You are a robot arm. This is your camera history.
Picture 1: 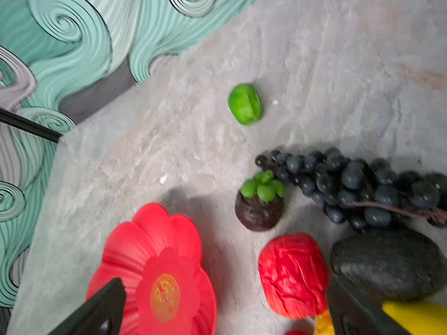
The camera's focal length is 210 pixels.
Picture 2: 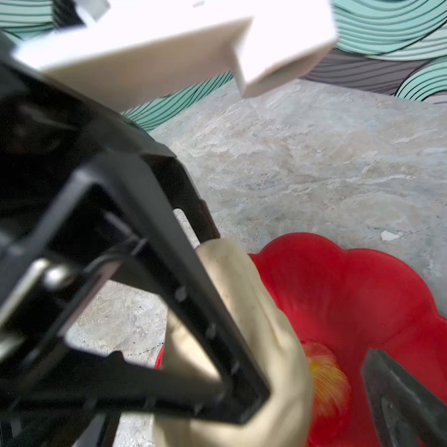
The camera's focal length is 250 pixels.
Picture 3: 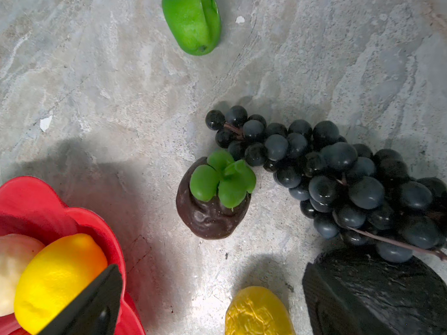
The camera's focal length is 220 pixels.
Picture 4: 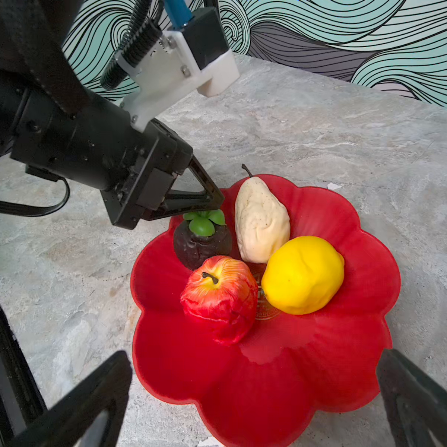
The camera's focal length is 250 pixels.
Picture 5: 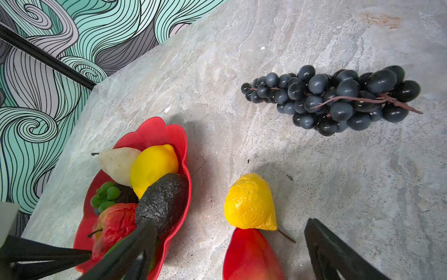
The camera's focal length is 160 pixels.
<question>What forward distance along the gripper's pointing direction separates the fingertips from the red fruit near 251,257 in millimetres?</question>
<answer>~20 mm</answer>
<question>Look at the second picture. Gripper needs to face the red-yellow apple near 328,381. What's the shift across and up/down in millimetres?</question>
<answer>59 mm right, 84 mm down</answer>
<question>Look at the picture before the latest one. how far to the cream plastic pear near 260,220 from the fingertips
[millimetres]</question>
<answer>~176 mm</answer>
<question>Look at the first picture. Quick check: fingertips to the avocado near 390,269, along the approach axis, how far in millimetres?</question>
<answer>~47 mm</answer>
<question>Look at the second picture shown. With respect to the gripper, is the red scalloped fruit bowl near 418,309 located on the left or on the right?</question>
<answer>right</answer>
